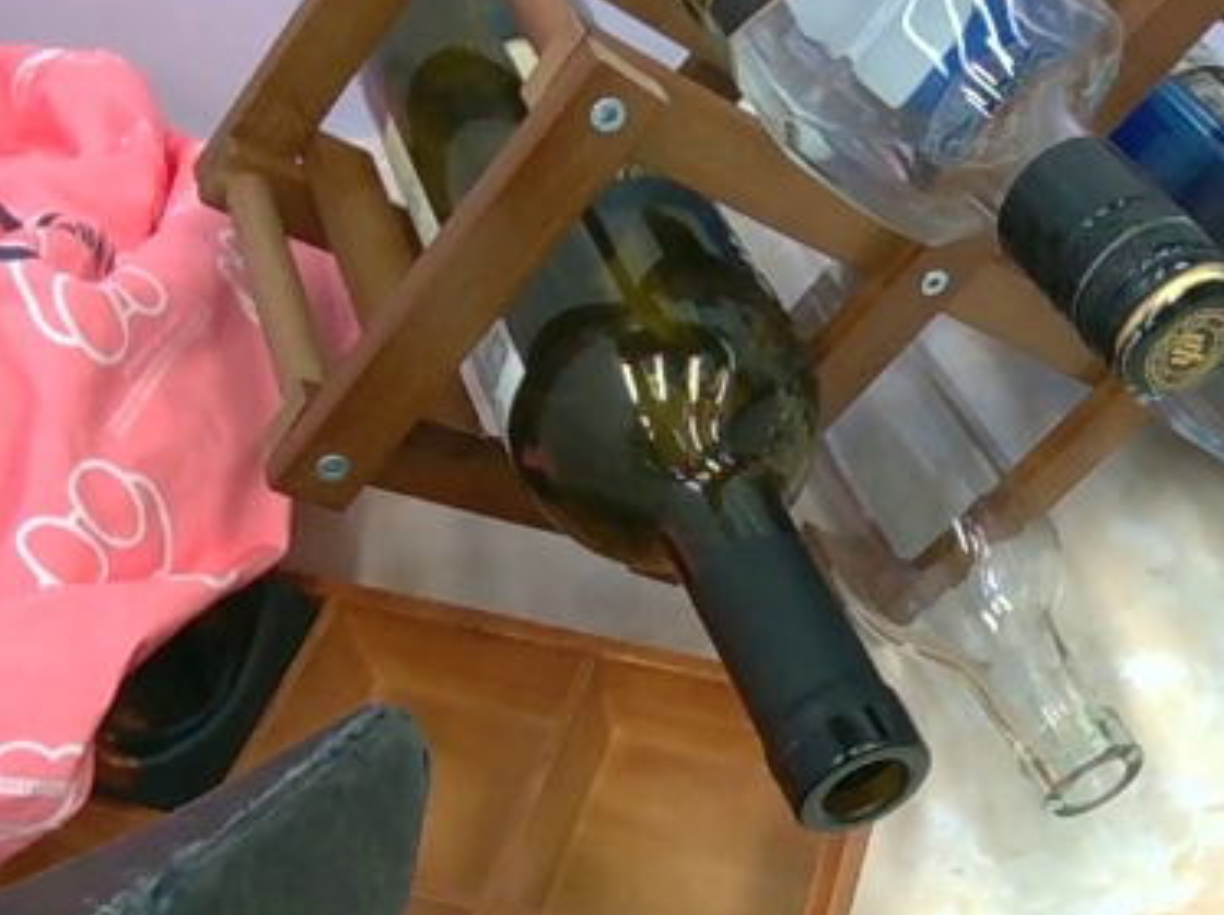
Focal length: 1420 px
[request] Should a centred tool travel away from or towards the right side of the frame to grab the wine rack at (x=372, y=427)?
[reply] Away from
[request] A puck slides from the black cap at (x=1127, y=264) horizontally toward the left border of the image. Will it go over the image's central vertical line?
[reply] Yes
